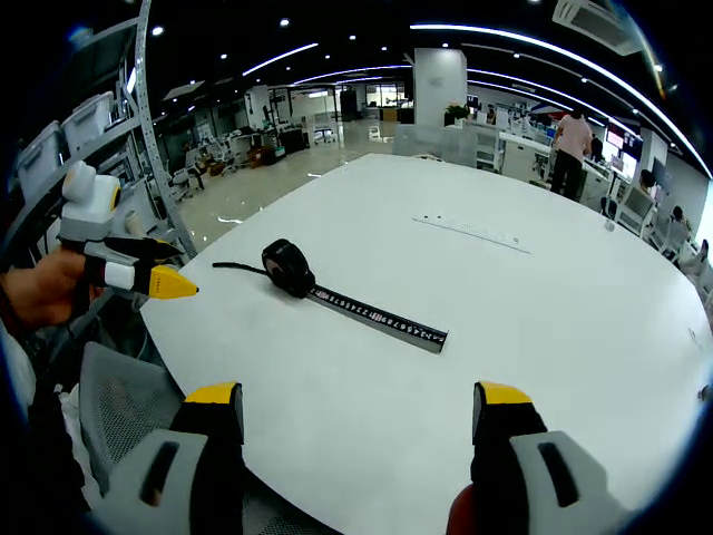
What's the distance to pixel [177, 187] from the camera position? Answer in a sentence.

The depth of pixel [177, 187] is 319.7 centimeters.

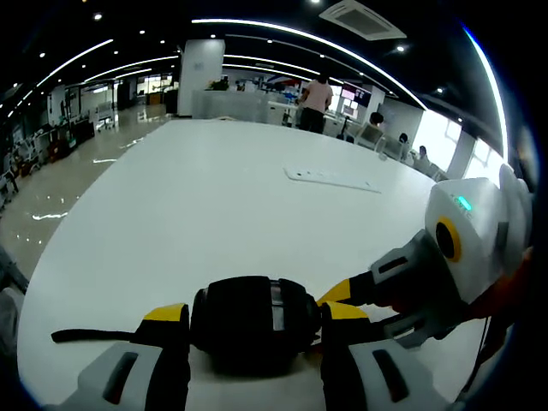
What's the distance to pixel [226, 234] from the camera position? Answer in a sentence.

The depth of pixel [226, 234] is 23.4 centimeters.

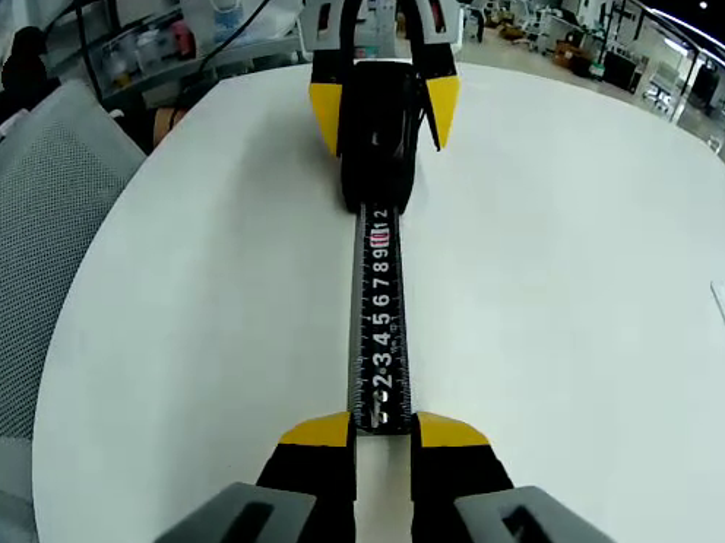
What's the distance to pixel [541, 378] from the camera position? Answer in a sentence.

The depth of pixel [541, 378] is 13.0 centimeters.

